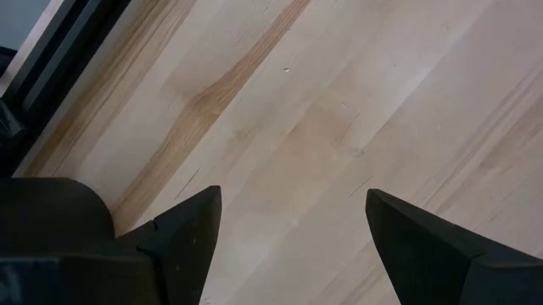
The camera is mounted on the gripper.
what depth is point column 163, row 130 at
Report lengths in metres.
0.189 m

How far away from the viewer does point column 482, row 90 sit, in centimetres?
17.3 cm

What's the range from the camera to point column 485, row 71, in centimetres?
17.1 cm

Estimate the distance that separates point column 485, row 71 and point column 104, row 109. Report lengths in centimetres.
25.3 cm

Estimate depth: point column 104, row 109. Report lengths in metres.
0.190 m

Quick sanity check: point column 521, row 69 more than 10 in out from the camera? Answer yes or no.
no

